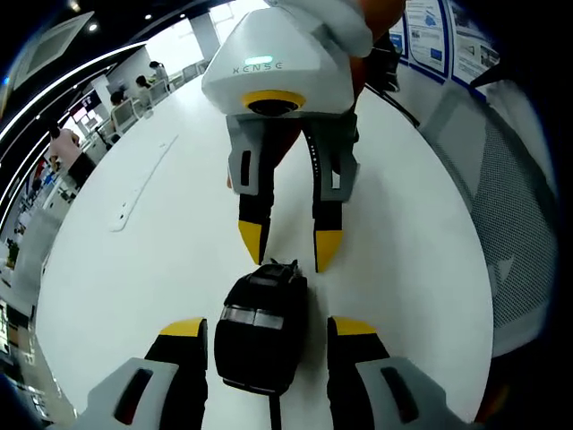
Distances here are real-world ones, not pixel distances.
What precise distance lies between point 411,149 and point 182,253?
1.280ft

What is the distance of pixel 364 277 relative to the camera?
16.1 centimetres

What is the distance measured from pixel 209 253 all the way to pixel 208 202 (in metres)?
0.082

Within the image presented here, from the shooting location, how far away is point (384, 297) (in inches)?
5.77

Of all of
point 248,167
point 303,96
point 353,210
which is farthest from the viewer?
point 353,210

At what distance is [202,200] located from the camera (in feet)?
0.834

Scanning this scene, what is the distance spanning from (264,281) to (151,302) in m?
0.178

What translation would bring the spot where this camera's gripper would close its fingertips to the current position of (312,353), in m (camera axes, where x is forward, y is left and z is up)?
(0.019, -0.029, -0.049)

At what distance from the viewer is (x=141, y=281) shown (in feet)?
0.660

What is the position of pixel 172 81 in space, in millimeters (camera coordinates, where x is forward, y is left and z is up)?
(2701, 2180, 3128)

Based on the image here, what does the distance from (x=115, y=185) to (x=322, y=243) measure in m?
0.530

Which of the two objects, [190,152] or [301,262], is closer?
[301,262]

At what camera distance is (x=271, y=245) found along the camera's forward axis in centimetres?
19.8

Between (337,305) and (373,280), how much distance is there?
1.65 inches

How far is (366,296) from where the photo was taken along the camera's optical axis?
152 mm

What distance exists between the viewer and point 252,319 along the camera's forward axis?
79 mm

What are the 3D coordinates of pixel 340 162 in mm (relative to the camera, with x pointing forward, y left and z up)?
(122, -46, 45)

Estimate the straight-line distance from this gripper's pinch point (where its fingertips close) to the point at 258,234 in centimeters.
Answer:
7.1

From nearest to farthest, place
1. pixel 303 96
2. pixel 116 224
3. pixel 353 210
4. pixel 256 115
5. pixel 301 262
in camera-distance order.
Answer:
pixel 303 96 < pixel 256 115 < pixel 301 262 < pixel 353 210 < pixel 116 224

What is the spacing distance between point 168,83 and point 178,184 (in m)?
4.022

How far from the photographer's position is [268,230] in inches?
6.62

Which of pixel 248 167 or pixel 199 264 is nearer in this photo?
pixel 248 167

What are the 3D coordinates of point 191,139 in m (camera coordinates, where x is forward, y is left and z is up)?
(0.380, 0.195, 0.206)

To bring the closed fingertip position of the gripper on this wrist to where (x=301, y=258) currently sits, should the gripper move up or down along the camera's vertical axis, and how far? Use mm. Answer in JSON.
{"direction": "up", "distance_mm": 28}

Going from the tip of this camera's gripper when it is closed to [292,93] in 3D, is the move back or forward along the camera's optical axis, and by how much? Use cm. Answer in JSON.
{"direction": "back", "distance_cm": 4.7}

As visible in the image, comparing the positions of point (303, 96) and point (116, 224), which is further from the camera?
point (116, 224)

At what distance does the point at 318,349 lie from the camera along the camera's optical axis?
0.444 ft
